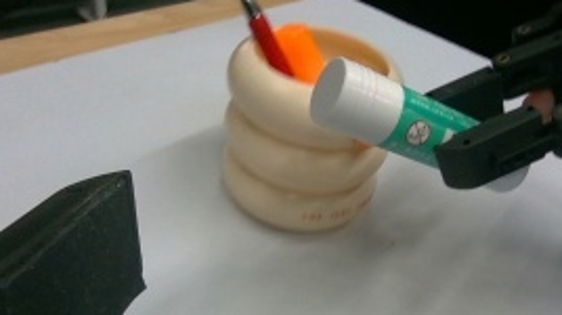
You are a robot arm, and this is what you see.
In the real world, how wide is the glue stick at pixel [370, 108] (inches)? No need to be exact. 1 inch
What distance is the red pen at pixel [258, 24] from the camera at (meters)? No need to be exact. 0.25 meters
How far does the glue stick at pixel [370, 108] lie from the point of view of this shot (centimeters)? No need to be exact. 16 centimeters
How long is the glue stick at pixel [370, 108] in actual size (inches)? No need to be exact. 2 inches
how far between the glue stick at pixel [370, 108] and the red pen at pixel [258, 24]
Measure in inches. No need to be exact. 5 inches
